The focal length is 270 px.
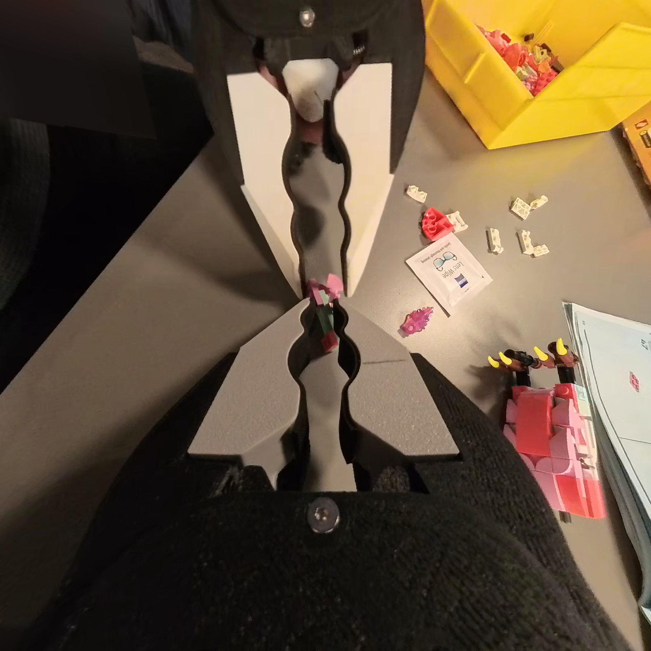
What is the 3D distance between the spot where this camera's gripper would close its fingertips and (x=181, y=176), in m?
0.12

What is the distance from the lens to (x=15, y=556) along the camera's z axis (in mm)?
98

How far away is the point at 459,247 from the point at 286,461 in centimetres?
20.4

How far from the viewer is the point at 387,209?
209mm

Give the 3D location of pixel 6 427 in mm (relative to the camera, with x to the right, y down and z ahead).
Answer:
(-126, 40, 108)

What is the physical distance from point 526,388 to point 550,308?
9.2cm

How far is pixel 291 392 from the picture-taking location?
0.264ft

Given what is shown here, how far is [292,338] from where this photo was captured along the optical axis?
4.05 inches

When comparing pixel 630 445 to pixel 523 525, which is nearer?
pixel 523 525

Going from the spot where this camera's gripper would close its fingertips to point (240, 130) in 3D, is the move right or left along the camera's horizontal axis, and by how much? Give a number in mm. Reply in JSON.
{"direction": "left", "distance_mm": 37}

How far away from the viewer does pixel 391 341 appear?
0.10 metres

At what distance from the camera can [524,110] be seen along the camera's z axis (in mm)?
227

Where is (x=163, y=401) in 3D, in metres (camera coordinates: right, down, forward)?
(-0.075, 0.035, 0.126)

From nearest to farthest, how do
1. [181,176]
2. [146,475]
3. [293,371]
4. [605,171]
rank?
[146,475] < [293,371] < [181,176] < [605,171]

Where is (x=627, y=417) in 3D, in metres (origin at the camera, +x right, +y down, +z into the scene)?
(0.222, 0.068, 0.201)

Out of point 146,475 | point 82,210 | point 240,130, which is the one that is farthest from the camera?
point 82,210

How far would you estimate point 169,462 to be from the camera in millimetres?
63

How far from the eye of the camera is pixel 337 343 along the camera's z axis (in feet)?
0.49

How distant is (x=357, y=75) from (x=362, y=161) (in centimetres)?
3.1

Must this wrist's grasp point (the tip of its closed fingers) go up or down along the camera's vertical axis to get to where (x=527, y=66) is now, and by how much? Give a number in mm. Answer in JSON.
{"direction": "up", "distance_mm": 303}

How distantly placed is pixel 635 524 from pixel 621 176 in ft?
1.30

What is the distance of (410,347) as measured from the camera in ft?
0.57

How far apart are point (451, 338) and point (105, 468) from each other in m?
0.20

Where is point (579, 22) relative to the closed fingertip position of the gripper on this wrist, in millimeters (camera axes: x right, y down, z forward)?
(332, -381, 203)

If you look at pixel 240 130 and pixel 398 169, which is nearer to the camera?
pixel 240 130

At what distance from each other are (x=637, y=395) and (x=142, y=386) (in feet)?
1.12

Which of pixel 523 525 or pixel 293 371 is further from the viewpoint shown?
pixel 293 371
